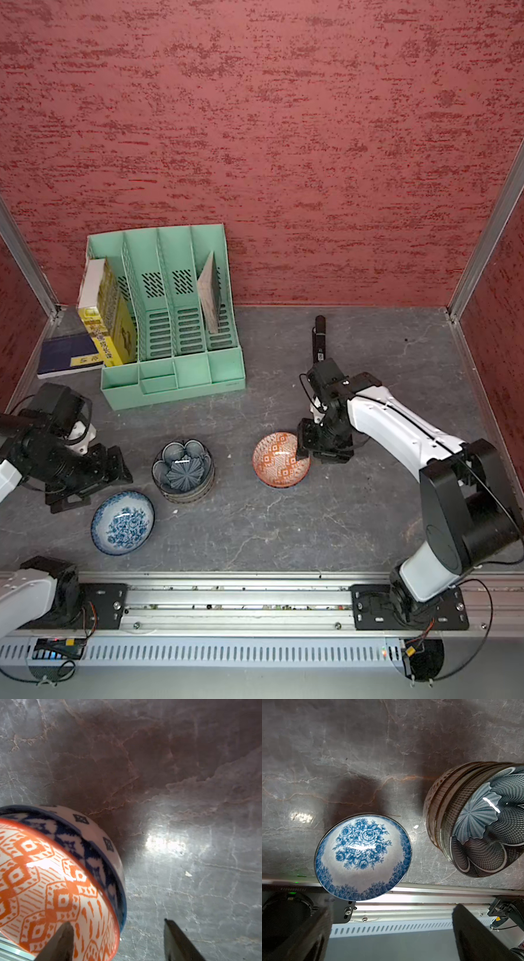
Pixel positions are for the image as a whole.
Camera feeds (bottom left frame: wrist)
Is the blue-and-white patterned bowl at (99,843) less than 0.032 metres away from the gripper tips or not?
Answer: No.
